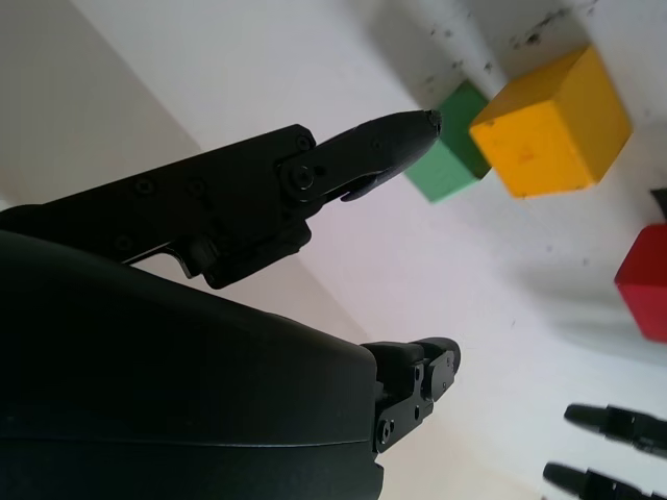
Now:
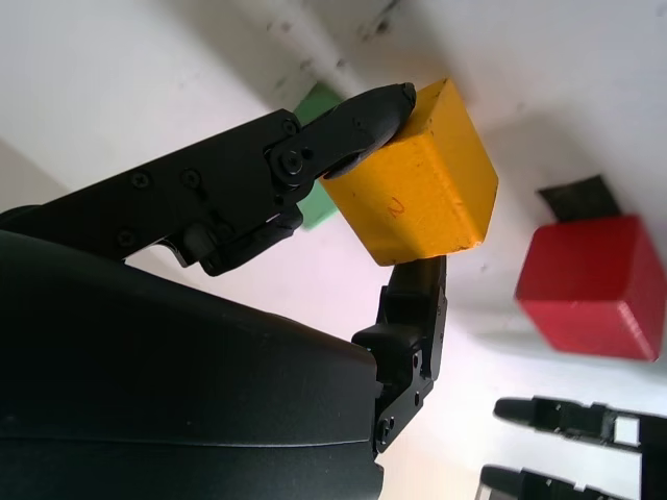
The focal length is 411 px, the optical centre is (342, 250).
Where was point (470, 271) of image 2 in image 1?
[572, 260]
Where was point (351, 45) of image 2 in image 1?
[502, 52]
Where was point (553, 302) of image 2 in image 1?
[651, 286]
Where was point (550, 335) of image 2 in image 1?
[644, 324]
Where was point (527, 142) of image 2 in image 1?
[649, 145]
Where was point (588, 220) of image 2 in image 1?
out of view
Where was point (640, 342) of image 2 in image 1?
out of view
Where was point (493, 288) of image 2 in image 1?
[590, 280]
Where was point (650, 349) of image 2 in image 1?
out of view
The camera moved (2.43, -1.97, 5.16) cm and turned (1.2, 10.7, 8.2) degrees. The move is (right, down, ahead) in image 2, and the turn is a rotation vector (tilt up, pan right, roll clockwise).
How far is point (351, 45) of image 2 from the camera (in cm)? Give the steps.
In image 1: (502, 52)
Lens distortion: small
Without the rotation = (502, 52) rotated by (-1.2, -10.7, -8.2) degrees = (391, 57)
Shift in x = 391 - 351 = 40 px
Pixels from centre = 391 - 342 = 49 px
Depth = (focal length · move right - pixels from centre · move ahead) / shift = (411 · 2.43 - 49 · 5.16) / 40 = (998.73 - 252.84) / 40 = 745.89 / 40 = 18.6 cm
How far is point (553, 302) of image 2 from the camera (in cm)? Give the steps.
In image 1: (651, 286)
Lens distortion: small
Without the rotation = (651, 286) rotated by (-1.2, -10.7, -8.2) degrees = (547, 256)
Shift in y = 256 - 302 = -46 px
Pixels from centre = 256 - 250 = 6 px
Depth = (focal length · move down - pixels from centre · move ahead) / shift = (411 · (-1.97) - 6 · 5.16) / (-46) = (-809.67 - 30.96) / (-46) = -840.63 / (-46) = 18.3 cm
